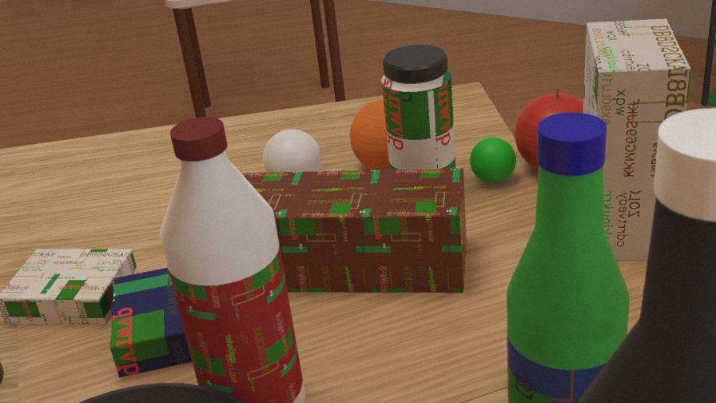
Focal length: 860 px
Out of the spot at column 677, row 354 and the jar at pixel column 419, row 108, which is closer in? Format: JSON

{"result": "spot at column 677, row 354"}

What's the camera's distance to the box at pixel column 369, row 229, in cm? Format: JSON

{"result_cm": 64.8}

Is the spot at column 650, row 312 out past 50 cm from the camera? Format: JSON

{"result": false}

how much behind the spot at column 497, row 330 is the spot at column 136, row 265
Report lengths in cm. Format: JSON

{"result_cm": 10.6}

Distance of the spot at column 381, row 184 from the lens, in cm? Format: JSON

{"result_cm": 68.3}

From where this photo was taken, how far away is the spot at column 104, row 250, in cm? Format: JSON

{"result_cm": 72.4}

